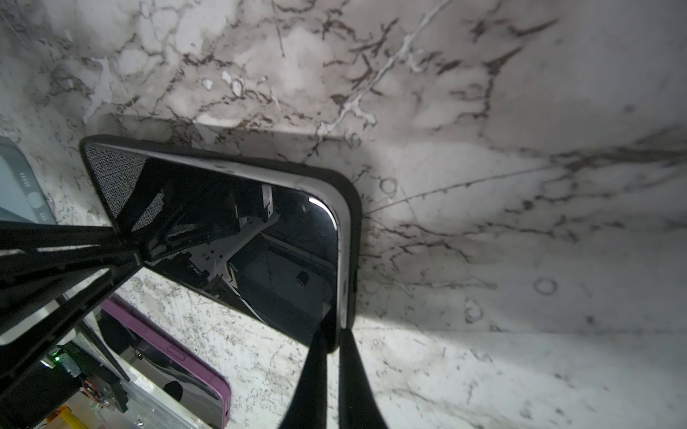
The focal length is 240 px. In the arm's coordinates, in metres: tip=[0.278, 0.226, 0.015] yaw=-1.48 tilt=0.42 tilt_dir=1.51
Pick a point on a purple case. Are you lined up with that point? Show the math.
Purple case: pixel (144, 328)
Spot straight below the gripper: (345, 313)
Gap right in the image ≈ -0.172 m
Gap up in the image ≈ -0.081 m
Image right, in the arm's axes = (cos(yaw), sin(yaw)) = (cos(-1.48), sin(-1.48)) = (0.091, -0.996)
Image up, in the arm's axes = (-sin(yaw), cos(yaw)) = (0.996, 0.091)
Move = gap right × image right + gap up × image up = -0.172 × (0.091, -0.996) + (-0.081) × (0.996, 0.091) = (-0.096, 0.164) m
Goal = tip + move = (0.278, 0.226) + (-0.096, 0.164) = (0.182, 0.390) m
Length of the move = √((-0.096)² + 0.164²) = 0.190 m
Lined up (within 0.02 m)? 0.190 ≥ 0.02, so no
